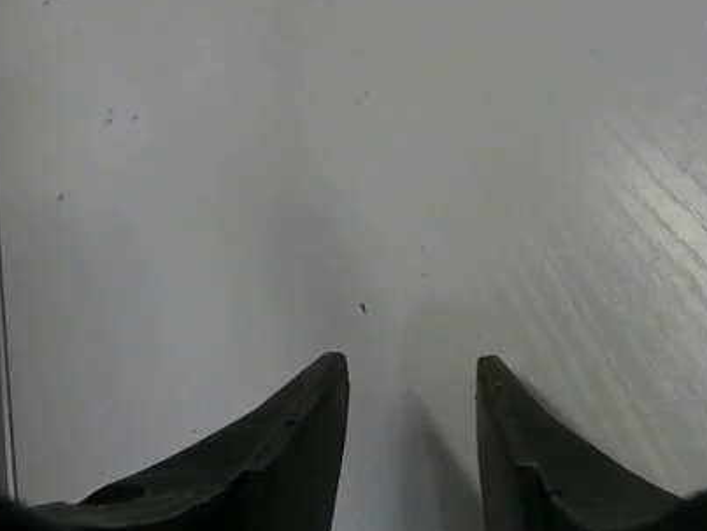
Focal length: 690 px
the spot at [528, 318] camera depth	14.8 cm
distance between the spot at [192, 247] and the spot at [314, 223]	5.5 cm
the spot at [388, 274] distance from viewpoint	17.9 cm
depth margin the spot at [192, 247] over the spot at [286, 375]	4.6 cm
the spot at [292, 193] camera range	21.3 cm
